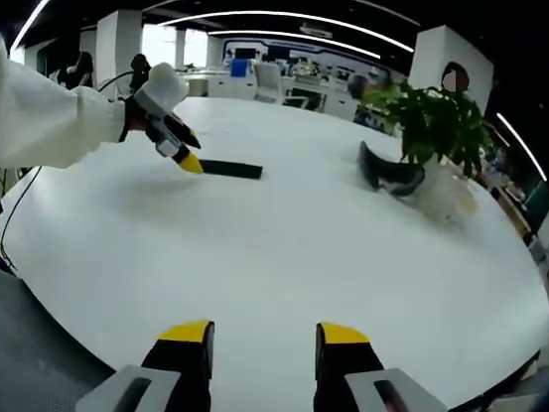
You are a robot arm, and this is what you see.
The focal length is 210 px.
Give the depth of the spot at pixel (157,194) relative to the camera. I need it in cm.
32.3
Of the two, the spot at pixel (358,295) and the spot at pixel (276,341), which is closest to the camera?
spot at pixel (276,341)
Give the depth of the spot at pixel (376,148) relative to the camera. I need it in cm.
70.7
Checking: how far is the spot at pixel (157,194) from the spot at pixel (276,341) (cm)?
29.8
